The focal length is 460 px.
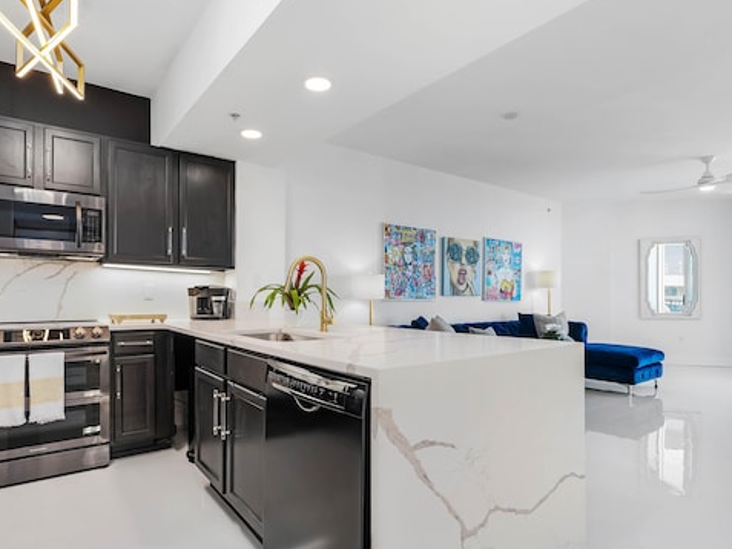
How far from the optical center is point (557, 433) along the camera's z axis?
74.4 inches

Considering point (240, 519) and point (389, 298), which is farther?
point (389, 298)

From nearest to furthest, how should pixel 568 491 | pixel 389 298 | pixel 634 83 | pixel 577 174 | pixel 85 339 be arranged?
pixel 568 491, pixel 85 339, pixel 634 83, pixel 389 298, pixel 577 174

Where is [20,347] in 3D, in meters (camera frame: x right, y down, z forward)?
(-2.15, 0.45, 2.68)

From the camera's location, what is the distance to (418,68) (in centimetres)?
251

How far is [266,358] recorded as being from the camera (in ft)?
6.37

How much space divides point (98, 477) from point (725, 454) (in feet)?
14.3

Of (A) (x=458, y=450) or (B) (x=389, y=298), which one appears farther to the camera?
(B) (x=389, y=298)

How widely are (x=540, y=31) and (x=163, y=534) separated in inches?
137

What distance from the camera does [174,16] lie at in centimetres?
272

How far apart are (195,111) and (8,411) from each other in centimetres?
219

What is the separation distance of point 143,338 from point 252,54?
207 cm

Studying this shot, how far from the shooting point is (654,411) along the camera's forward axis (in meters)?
4.80

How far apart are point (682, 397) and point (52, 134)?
6.75 m

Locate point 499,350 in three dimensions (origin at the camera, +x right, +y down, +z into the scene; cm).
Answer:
(50, 29, 175)

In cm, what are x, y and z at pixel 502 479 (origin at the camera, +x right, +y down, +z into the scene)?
(48, 73, 163)

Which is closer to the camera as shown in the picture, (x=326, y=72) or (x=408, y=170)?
(x=326, y=72)

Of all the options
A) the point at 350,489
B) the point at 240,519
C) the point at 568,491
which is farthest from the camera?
the point at 240,519

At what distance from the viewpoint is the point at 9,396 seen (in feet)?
8.54

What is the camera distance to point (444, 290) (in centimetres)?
607

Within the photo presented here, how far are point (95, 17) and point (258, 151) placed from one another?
1.40 meters

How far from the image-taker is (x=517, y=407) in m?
1.72

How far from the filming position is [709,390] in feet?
19.7
